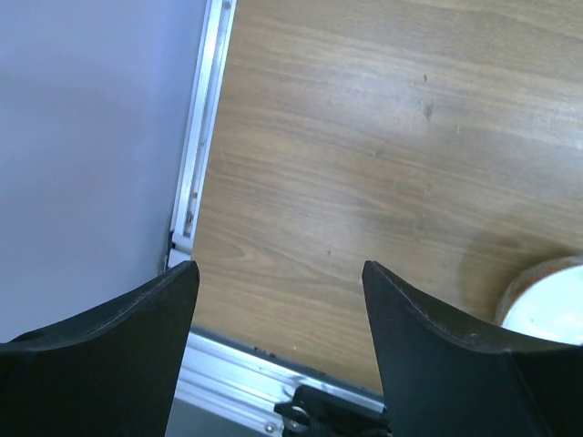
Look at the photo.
**Out of point [98, 34] and point [352, 68], which one is the farther away?
[1] point [98, 34]
[2] point [352, 68]**
[2]

**Point [86, 375] — depth?
[1] 39 mm
[2] 71 mm**
[2]

**If you stretched a string from point [352, 68] straight to point [98, 34], how long would it be?
[1] 180 mm
[2] 110 mm
[3] 67 mm
[4] 296 mm**
[1]

**Need depth of point [271, 238] from the camera.
[1] 228 mm
[2] 333 mm
[3] 484 mm
[4] 157 mm**
[2]

**Point [143, 271] or point [107, 370], which one's closer?
[1] point [143, 271]
[2] point [107, 370]**
[2]

**How far away from the viewer does point [472, 310] sit?
[1] 151 mm
[2] 304 mm
[3] 612 mm**
[2]

**how far away is point [107, 370] from point [86, 375]**
8 mm

